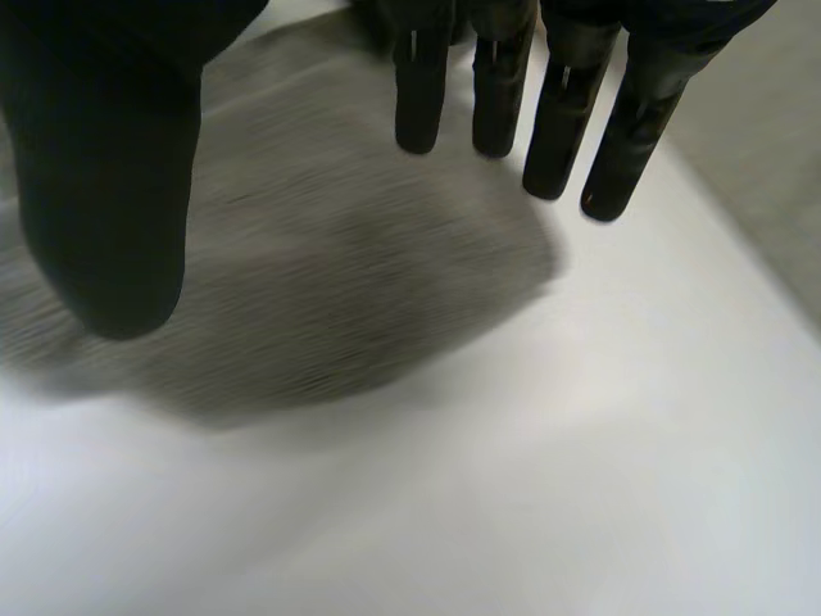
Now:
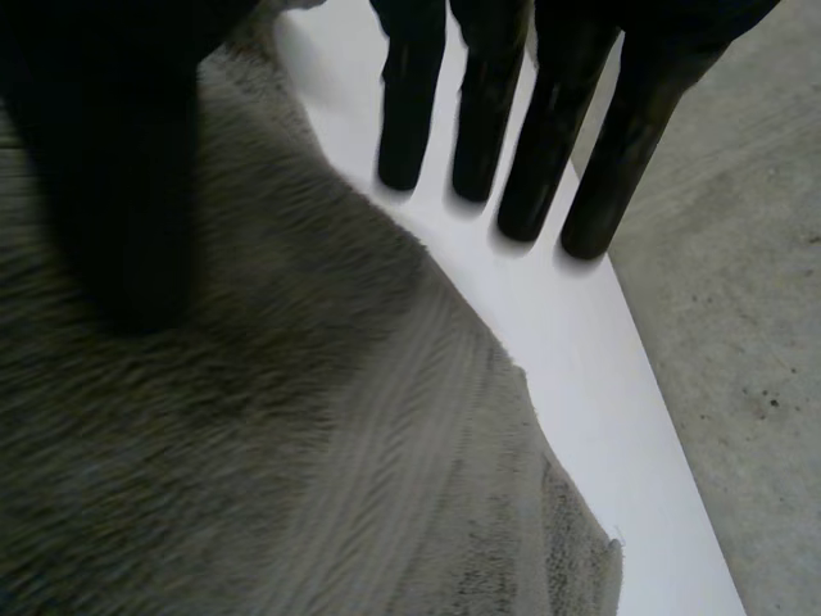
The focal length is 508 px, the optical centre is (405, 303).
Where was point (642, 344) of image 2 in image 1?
[784, 303]
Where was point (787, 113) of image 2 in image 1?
out of view
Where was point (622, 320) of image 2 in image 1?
[762, 292]
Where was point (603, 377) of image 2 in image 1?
[763, 353]
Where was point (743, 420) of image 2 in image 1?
out of view
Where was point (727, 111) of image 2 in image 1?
[806, 102]
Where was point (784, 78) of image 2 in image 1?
out of view
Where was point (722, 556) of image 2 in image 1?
out of view
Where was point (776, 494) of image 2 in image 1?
out of view
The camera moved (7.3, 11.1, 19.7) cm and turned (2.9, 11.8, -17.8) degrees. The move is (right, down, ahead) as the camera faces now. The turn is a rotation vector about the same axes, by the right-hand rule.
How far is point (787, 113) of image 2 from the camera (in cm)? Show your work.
In image 1: out of view, so can't triangulate
Estimated depth ≈ 43.0 cm
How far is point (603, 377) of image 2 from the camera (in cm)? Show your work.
In image 1: (763, 353)
Lens distortion: small
With the camera's turn undone = (763, 353) rotated by (-2.9, -11.8, 17.8) degrees = (597, 454)
Parallax in y = 454 − 377 = 77 px
Pixels from centre = 454 − 303 = 151 px
Depth = (focal length × move down − pixels from centre × move ahead) / parallax = (508 × 11.1 − 151 × 19.7) / 77 = (5638.8 − 2974.7) / 77 = 2664.1 / 77 = 34.6 cm
